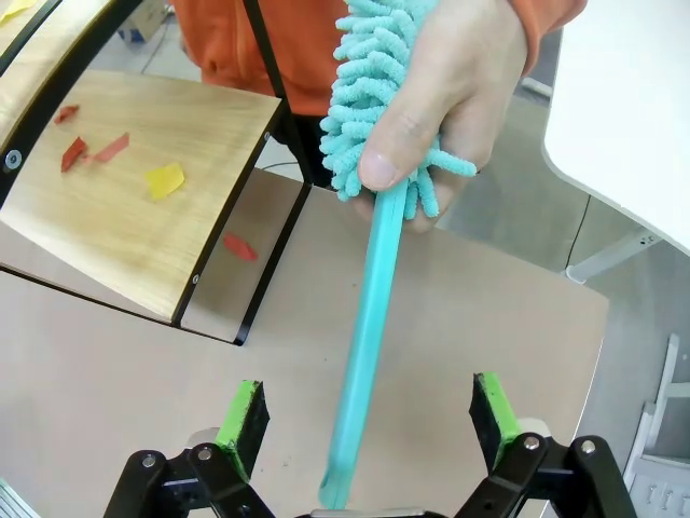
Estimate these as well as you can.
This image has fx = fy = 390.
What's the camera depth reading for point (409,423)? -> Roughly 0.384 meters
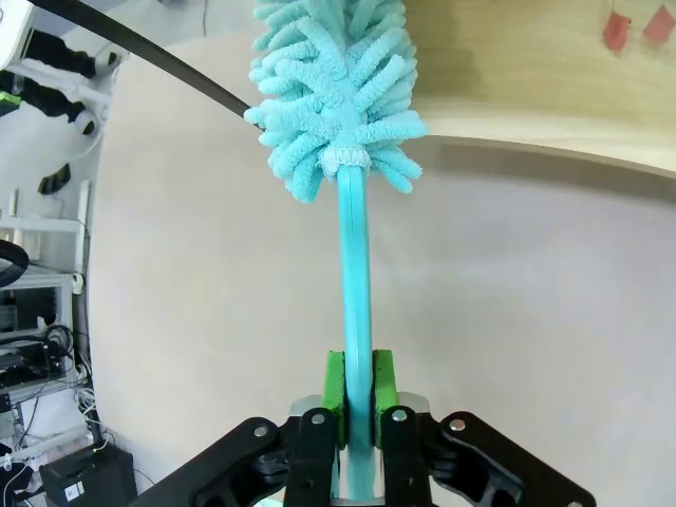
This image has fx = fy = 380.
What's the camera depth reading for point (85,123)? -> Roughly 1.690 meters
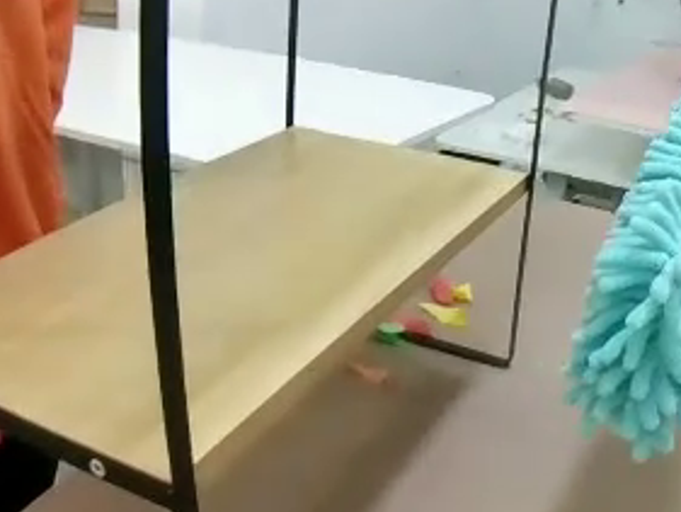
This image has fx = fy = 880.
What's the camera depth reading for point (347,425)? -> Roughly 0.606 meters
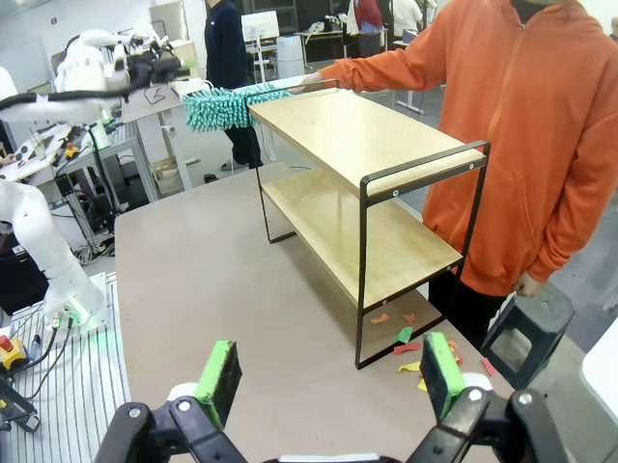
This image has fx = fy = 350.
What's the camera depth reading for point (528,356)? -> Roughly 1.093 meters
